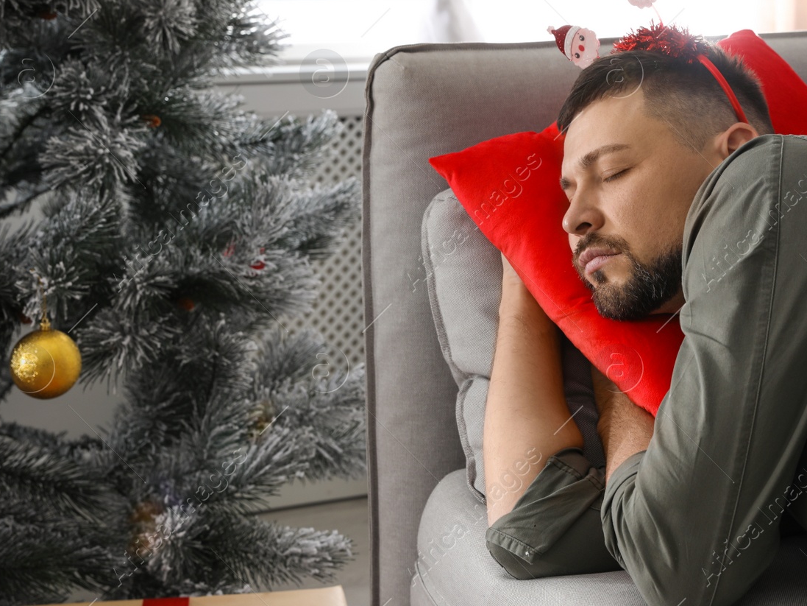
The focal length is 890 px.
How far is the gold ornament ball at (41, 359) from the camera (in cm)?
111.7
